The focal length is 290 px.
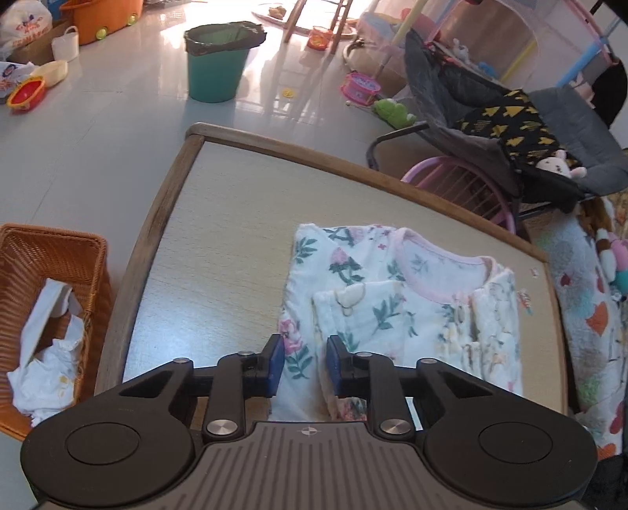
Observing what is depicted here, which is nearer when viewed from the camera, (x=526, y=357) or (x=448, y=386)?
(x=448, y=386)

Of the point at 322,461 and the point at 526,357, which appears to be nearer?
the point at 322,461

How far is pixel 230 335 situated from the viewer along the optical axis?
17.6cm

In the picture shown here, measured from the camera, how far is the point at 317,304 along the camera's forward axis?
18.1 centimetres

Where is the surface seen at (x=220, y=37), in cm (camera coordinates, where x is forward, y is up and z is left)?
(78.6, 86.4, 33.0)

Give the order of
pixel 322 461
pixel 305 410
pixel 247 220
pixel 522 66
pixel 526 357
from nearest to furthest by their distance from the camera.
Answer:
1. pixel 322 461
2. pixel 305 410
3. pixel 247 220
4. pixel 526 357
5. pixel 522 66

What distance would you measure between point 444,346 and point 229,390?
190 mm

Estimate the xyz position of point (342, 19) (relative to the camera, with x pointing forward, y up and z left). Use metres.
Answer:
(1.235, 1.471, -0.190)

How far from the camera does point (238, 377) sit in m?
0.087

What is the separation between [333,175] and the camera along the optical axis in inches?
10.32

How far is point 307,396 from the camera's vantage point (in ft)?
0.525

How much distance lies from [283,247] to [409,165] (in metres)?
1.055

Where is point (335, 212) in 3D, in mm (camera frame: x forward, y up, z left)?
(244, 50, -21)

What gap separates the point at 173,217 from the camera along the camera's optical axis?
7.71 inches

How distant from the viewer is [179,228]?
0.635 feet

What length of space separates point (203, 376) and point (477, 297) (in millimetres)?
235

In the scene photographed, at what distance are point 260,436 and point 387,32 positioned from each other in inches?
65.69

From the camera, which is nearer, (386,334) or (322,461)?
(322,461)

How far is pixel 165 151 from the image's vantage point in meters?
0.771

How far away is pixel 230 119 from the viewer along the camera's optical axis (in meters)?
0.910

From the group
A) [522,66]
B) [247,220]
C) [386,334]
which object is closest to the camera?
[386,334]

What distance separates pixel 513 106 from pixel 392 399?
1.115m

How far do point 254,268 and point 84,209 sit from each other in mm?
730
